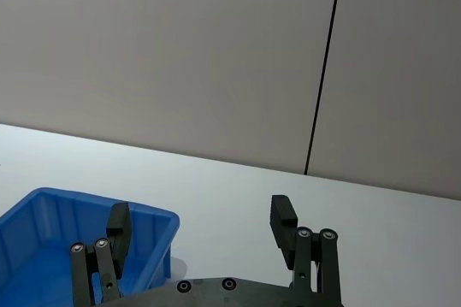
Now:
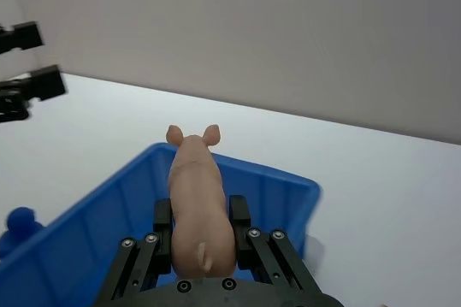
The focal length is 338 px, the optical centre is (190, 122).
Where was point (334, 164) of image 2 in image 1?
[199, 195]
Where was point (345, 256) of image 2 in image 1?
[203, 271]
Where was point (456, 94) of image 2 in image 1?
[284, 135]
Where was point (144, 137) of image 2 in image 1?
[27, 180]
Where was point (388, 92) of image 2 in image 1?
[239, 133]
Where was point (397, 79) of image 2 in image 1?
[245, 123]
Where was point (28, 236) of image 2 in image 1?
out of view
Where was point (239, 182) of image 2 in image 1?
hidden
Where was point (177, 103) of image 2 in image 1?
[61, 144]
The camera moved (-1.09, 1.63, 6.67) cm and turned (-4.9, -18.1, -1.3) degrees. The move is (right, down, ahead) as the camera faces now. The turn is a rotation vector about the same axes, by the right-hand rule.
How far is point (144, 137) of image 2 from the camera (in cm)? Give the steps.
In image 1: (27, 180)
Lens distortion: small
Without the rotation = (27, 180) rotated by (4.9, 18.1, 1.3) degrees = (145, 144)
Shift in y = 144 − 137 = 7 px, too small to triangulate
Depth by eye ≈ 53.3 cm
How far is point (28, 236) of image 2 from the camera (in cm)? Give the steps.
In image 1: out of view, so can't triangulate
Depth by eye ≈ 33.3 cm
